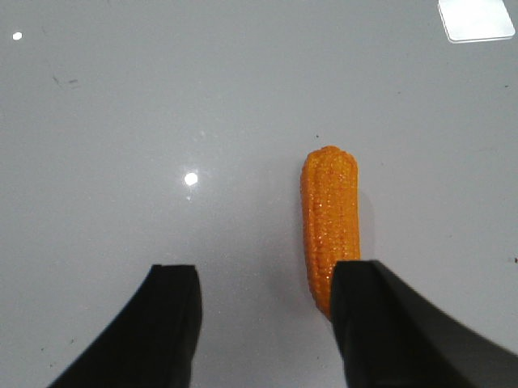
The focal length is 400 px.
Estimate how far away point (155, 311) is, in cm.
8.9
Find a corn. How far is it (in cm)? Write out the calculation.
Position in the image: (329, 170)
Edges: (303, 233), (358, 231)
Size in the image = √((358 - 303)² + (233 - 231)²) = 55 px
Physical size ≈ 4.0 cm
Depth = focal length · physical size / size in the image = 400 · 4.0 / 55 = 29.1 cm
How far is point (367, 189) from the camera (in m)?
0.34
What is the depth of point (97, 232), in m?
0.35
